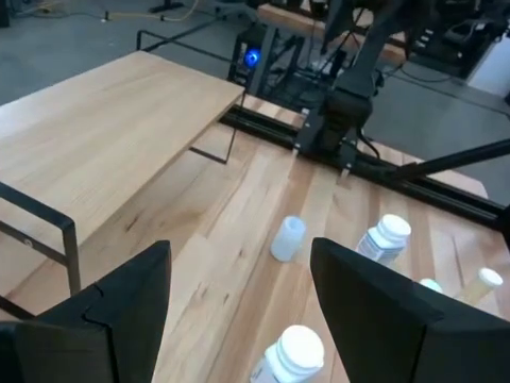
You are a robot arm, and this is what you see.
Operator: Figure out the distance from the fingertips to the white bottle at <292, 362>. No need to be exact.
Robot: Roughly 23 cm.
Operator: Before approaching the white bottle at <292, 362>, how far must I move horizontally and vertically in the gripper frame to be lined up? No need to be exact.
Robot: 6 cm right / 18 cm down.
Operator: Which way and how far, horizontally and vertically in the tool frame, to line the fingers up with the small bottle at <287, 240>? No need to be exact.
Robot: 9 cm right / 16 cm down.
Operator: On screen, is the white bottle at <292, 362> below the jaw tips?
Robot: Yes.
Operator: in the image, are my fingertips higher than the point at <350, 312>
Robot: Yes.
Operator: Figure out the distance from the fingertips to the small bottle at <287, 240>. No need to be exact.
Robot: Roughly 37 cm.
